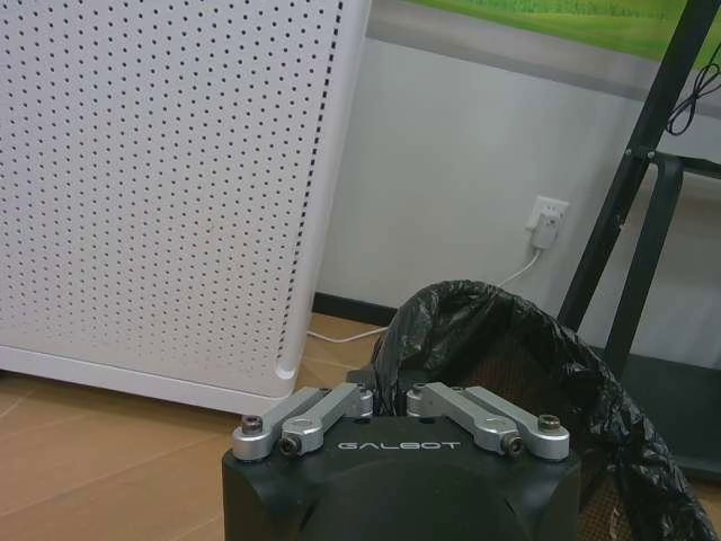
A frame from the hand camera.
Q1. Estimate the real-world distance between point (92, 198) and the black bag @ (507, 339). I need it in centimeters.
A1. 54.8 cm.

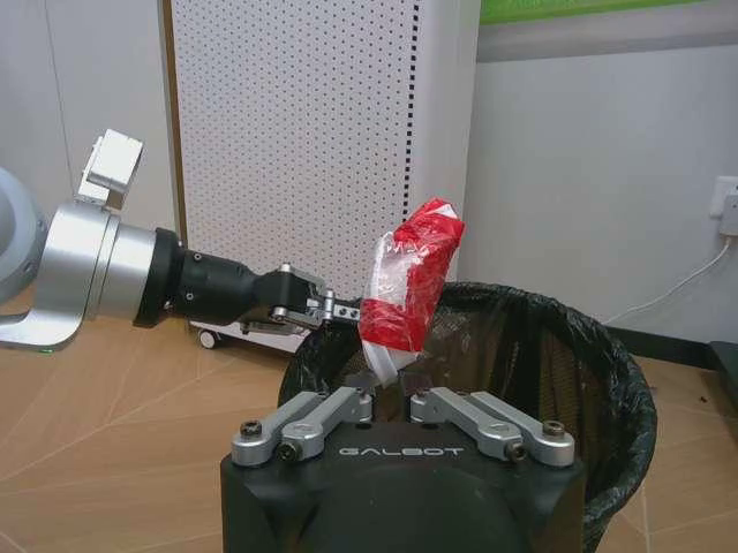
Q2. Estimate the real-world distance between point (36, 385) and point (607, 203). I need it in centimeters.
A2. 128.0 cm.

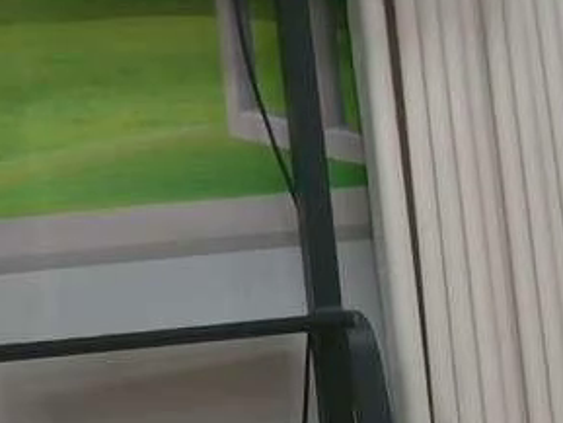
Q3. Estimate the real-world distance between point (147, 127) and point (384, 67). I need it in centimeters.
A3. 35.4 cm.

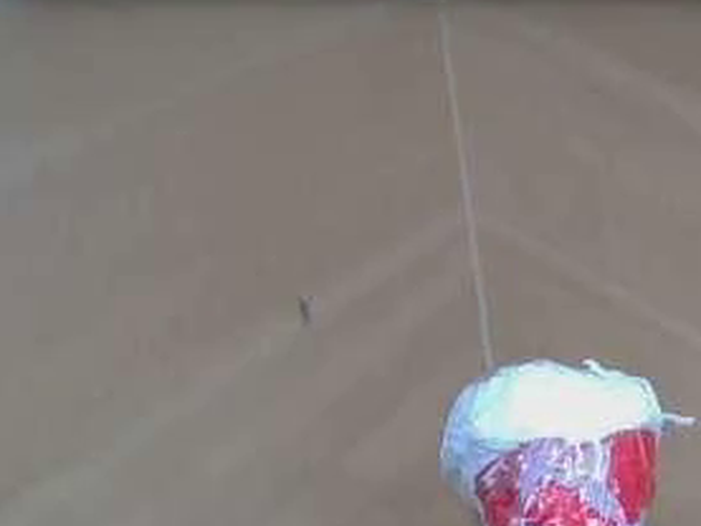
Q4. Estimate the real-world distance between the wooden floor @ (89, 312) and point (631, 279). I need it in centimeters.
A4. 19.1 cm.

